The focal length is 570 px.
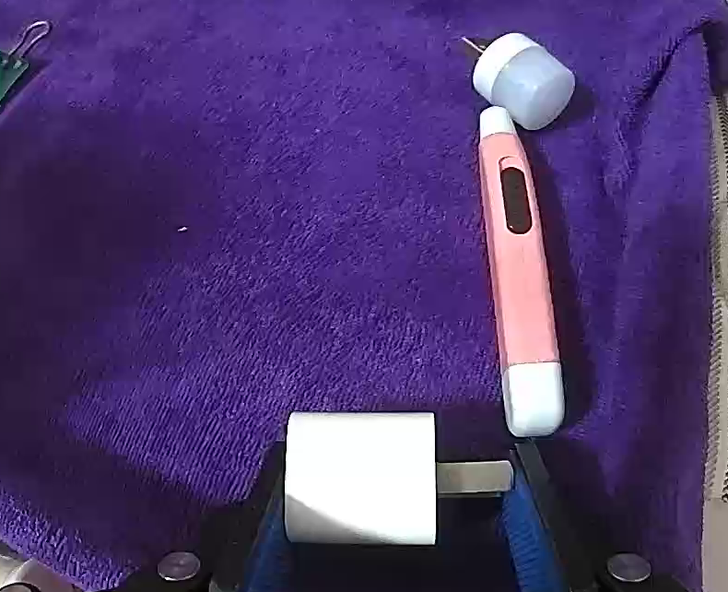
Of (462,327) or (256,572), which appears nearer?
(256,572)

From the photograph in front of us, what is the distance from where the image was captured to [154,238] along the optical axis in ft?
0.52

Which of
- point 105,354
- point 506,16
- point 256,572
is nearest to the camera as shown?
point 256,572

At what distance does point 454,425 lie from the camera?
0.421ft

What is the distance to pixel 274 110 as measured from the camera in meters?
0.17

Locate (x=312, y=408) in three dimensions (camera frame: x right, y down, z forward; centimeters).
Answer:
(-1.2, 2.7, 13.3)

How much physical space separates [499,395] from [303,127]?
9.8 centimetres

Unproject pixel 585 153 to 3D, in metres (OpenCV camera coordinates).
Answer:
(0.064, -0.042, 0.153)

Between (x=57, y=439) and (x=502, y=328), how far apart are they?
0.399 ft

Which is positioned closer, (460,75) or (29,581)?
(29,581)

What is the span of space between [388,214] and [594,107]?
0.241 feet

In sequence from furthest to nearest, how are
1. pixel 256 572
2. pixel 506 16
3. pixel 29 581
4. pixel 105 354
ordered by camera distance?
1. pixel 506 16
2. pixel 105 354
3. pixel 29 581
4. pixel 256 572

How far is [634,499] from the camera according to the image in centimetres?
9.4

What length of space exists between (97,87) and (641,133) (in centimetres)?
18.9

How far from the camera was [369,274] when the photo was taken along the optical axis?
0.15 m

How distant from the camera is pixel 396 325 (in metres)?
0.14

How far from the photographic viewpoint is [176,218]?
160 millimetres

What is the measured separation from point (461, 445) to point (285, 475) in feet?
0.14

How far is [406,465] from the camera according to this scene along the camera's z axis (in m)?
0.10

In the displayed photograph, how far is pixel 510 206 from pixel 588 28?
0.253ft

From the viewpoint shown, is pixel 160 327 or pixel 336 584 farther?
pixel 160 327

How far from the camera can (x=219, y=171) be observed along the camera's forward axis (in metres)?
0.17

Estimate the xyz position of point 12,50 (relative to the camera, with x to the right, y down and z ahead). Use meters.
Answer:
(-0.166, -0.115, 0.210)
